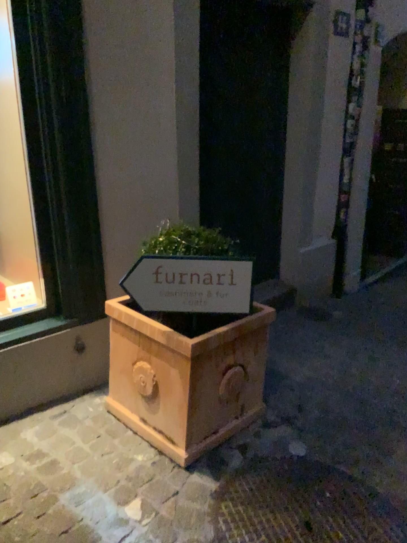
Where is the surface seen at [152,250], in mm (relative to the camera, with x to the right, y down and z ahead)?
(-199, -61, 1805)

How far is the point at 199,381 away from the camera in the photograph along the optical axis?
6.04 ft

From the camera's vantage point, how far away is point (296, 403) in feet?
7.60

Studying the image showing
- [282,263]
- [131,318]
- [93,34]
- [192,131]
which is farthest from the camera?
[282,263]

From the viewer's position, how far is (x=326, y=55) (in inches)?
129

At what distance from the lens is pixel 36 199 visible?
2.10 m

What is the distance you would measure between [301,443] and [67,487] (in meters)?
1.00

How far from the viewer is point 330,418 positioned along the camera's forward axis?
222 centimetres

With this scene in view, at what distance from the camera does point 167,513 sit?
5.26ft

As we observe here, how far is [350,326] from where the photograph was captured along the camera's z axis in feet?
11.1

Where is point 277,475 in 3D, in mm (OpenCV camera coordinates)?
(303, 845, 1829)

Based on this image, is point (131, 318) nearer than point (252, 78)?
Yes

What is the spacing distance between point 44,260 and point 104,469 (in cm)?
99

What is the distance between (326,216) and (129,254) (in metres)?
1.87

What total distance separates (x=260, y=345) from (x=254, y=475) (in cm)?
53

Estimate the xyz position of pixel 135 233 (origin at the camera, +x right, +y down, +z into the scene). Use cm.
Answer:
(-36, -17, 245)

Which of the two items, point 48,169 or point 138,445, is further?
point 48,169

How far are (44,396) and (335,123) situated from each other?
2858 mm

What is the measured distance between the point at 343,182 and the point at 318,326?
1.31m

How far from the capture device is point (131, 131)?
2.29 m

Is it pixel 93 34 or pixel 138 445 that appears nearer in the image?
pixel 138 445

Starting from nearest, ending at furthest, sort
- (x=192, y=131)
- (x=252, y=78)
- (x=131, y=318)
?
(x=131, y=318) < (x=192, y=131) < (x=252, y=78)

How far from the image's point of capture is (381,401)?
239 centimetres
